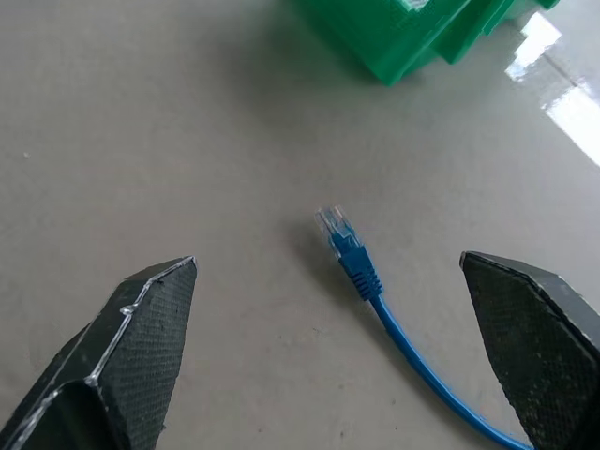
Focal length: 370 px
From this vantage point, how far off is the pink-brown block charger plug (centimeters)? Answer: I'd need a view that shows the pink-brown block charger plug, and this one doesn't.
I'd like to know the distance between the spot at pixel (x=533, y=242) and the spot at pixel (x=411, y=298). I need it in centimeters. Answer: My estimate is 7.3 cm.
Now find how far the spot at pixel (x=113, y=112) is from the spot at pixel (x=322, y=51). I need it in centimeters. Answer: Looks like 11.2 cm.
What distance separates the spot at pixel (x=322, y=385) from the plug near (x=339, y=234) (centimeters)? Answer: About 6.0 cm apart.
